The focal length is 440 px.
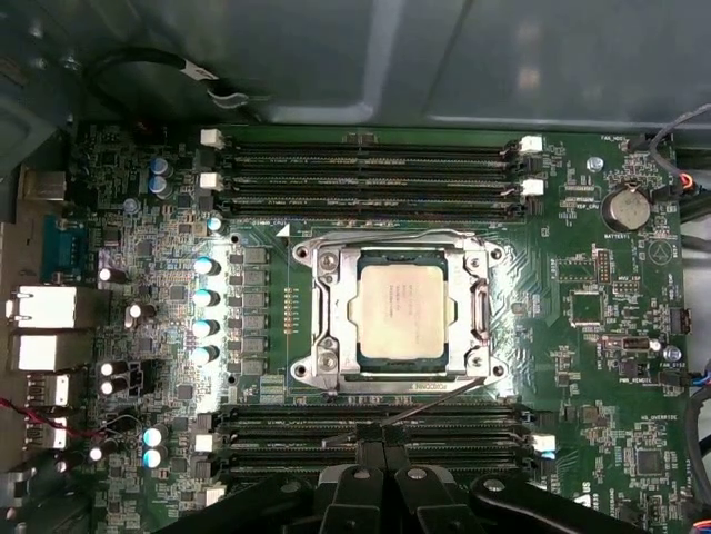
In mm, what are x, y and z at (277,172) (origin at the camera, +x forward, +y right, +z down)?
(210, -37, -47)

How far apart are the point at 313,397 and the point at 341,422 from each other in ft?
0.056

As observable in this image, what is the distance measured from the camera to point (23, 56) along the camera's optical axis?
0.143 meters

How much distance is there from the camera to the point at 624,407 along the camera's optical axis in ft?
0.694

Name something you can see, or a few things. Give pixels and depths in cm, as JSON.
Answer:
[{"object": "green board", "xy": [622, 332], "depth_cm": 21.5}]

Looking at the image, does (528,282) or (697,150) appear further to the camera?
(697,150)

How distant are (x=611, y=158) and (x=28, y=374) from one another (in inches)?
11.43

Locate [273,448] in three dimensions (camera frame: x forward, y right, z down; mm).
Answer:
(200, -37, 80)

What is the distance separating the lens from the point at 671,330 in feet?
0.703

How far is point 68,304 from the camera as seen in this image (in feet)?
0.579

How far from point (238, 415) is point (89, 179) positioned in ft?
0.436

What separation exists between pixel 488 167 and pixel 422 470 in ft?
0.490

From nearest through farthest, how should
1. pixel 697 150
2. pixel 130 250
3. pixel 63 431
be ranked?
pixel 63 431 → pixel 130 250 → pixel 697 150

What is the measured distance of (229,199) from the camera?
20.0 cm

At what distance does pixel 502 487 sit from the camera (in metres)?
0.106

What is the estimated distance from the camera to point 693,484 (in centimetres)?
20.9

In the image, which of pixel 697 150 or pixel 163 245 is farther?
pixel 697 150

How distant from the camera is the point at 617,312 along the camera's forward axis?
0.215 m
